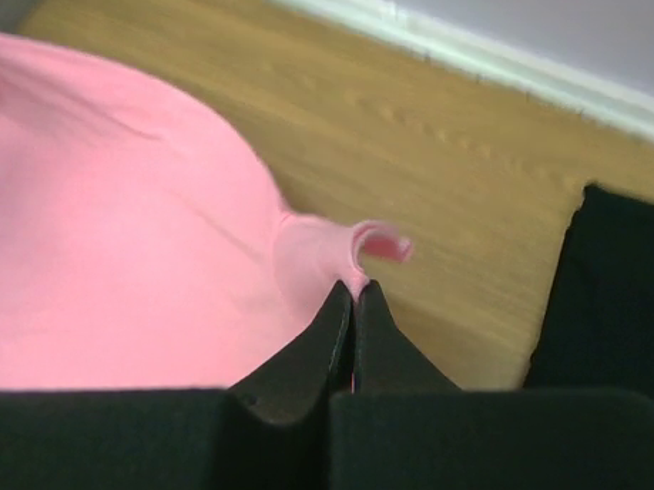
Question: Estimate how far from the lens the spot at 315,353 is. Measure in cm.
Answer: 9.7cm.

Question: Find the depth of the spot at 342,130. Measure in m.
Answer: 0.482m.

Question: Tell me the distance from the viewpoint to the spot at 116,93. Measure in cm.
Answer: 46.4cm.

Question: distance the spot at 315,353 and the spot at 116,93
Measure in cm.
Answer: 42.7cm.

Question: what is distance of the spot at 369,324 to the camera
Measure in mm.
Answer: 112mm.

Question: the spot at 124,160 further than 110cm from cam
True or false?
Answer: False.

